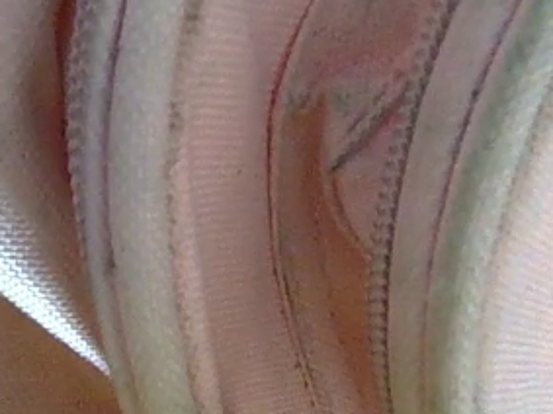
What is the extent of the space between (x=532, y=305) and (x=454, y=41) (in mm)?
35

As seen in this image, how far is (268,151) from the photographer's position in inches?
3.59

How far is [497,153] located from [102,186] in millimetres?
42

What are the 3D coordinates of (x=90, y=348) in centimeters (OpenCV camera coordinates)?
(-2.1, 1.6, 8.7)

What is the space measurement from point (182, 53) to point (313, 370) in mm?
45

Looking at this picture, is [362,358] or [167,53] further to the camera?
[362,358]

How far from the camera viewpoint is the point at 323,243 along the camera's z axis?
0.313 ft

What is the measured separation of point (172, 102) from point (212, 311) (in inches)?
0.98

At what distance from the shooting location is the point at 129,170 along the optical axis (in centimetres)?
7.5

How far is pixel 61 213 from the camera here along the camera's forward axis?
0.271 ft

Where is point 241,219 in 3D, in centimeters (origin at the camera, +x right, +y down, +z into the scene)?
(-0.4, 0.1, 8.9)

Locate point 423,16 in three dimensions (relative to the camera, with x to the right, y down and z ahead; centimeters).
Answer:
(1.6, -2.1, 8.6)

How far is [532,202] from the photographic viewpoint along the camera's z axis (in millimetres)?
91

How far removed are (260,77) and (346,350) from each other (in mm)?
36

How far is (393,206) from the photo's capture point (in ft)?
0.293

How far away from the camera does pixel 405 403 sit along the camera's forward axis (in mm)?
94

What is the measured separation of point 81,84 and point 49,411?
0.040m

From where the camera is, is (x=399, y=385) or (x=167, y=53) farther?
(x=399, y=385)

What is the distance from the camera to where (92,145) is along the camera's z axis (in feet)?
0.246

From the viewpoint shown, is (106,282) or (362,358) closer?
(106,282)

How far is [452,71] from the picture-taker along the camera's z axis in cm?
8.5
